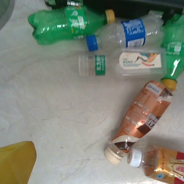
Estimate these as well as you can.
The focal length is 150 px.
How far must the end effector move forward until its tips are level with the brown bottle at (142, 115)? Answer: roughly 5.7 inches
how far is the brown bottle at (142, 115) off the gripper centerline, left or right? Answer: right: 2.2 inches
